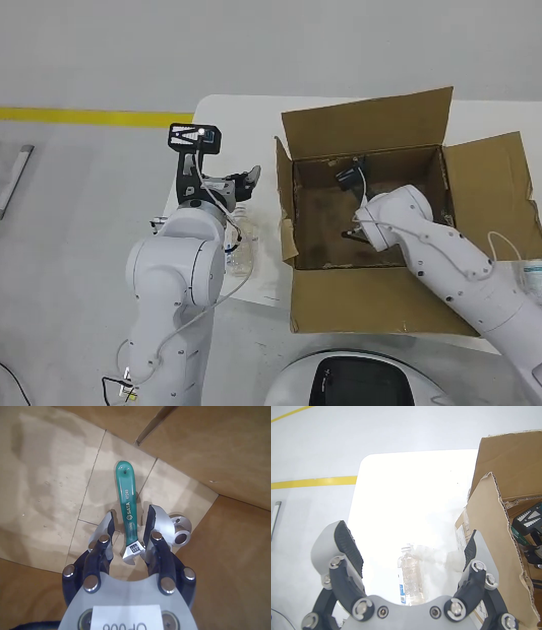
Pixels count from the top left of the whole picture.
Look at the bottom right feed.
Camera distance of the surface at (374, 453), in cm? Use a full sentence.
From the viewpoint of this photo, the surface at (374, 453) is 133.6 centimeters away.
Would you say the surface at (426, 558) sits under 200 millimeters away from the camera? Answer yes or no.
no
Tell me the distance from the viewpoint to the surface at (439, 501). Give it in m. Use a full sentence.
Measured from the camera, the surface at (439, 501) is 0.420 meters away.
